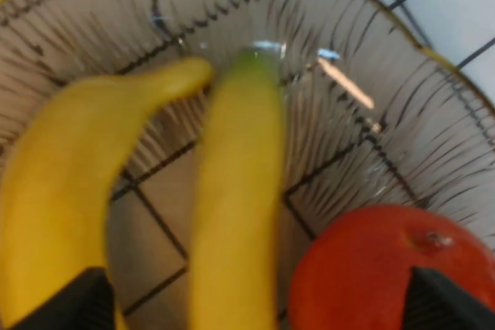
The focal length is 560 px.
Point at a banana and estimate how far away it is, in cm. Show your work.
Position in the image: (75, 146)
Opposite edges: (0, 314), (133, 75)
Size in pixels = √((133 − 0)² + (314 − 75)²) = 274 px
Real size ≈ 8.9 cm
Depth = focal length × real size ÷ size in pixels = 560 × 8.9 ÷ 274 = 18.2 cm
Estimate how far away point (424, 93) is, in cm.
25.3
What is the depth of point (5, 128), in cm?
18.8
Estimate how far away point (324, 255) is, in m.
0.183
